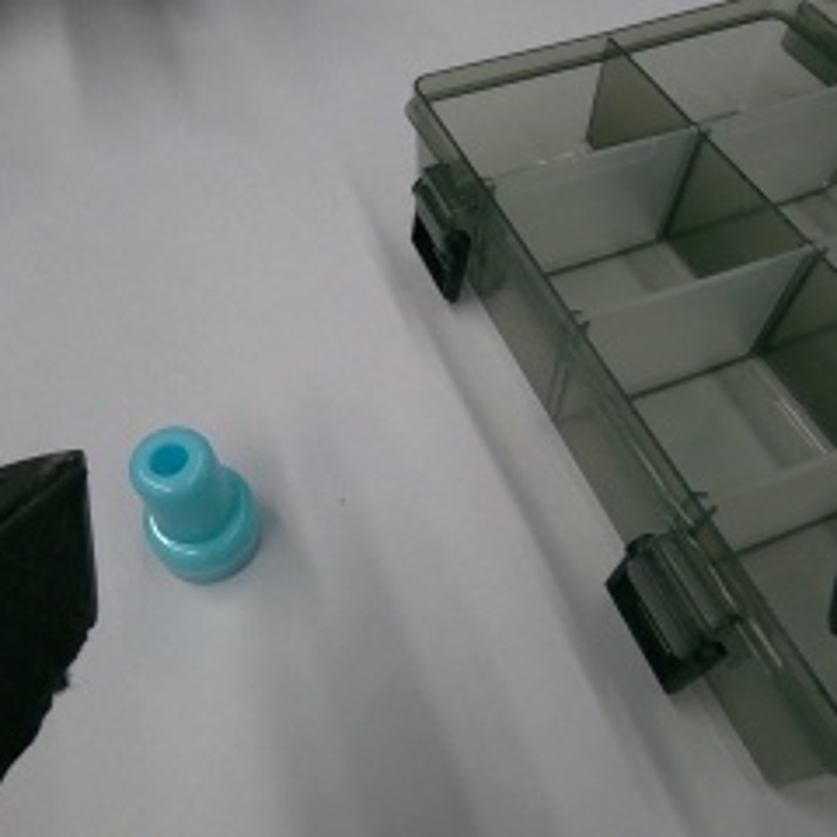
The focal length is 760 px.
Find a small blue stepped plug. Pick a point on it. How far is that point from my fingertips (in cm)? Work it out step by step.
Where the fingertips would meet: at (445, 462), depth ≈ 11.2 cm
Small blue stepped plug: at (193, 493), depth ≈ 15.5 cm
Ahead = object depth - fingertip depth = 15.5 - 11.2 = 4.3 cm
Right of the fingertips ≈ -4.8 cm
Down from the fingertips ≈ 0.9 cm
Distance = sqrt(ahead^2 + right^2 + down^2) = sqrt(4.3^2 + (-4.8)^2 + 0.9^2) = 6.5 cm
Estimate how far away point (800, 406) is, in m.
0.20
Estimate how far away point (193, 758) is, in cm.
16.0
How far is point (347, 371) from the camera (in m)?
0.21
